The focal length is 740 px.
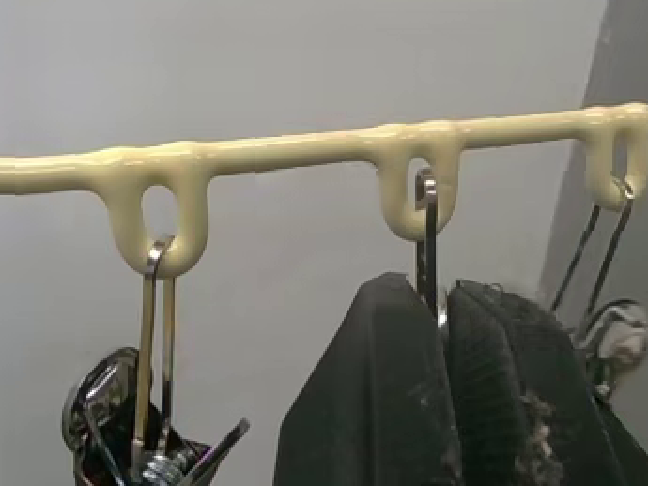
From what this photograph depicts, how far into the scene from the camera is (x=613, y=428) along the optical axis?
68 mm

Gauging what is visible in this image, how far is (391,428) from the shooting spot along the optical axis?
0.07 meters

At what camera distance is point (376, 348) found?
0.07m

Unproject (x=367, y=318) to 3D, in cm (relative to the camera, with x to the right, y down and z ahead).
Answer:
(0.5, 0.8, 8.2)

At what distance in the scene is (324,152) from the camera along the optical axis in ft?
0.41

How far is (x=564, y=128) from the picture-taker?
0.455 feet

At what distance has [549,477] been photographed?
0.06m

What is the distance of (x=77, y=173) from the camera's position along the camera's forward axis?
11.6 cm

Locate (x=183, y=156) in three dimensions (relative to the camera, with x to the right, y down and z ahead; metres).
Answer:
(-0.022, -0.014, 0.119)

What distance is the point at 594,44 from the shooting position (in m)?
0.96

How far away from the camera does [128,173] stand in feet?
0.38
